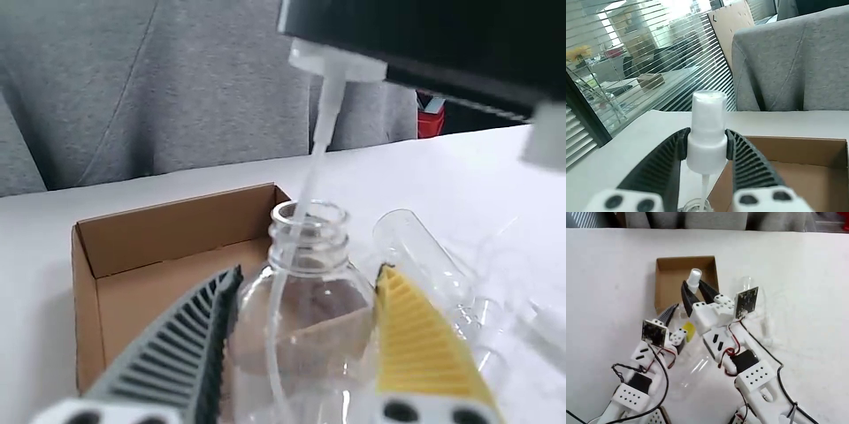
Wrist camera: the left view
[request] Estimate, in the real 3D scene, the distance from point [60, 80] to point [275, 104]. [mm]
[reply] Roughly 251 mm.
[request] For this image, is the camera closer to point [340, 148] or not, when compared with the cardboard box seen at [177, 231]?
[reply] no
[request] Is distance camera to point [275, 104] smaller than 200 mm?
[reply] no
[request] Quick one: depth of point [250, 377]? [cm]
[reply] About 11.1 cm from the camera.
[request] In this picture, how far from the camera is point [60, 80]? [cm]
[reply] Around 45.0 cm.
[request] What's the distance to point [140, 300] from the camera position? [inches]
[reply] Estimated at 14.1 in.
